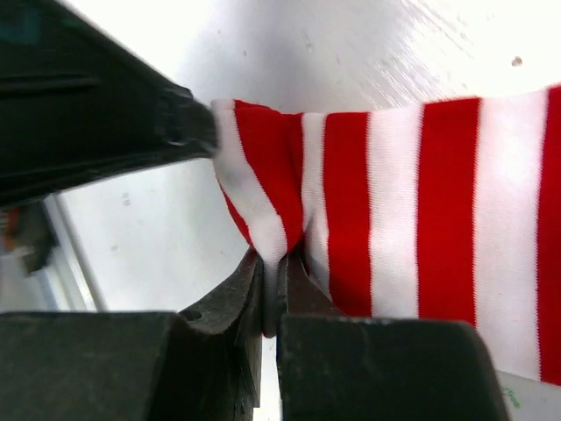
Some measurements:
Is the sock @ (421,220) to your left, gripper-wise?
no
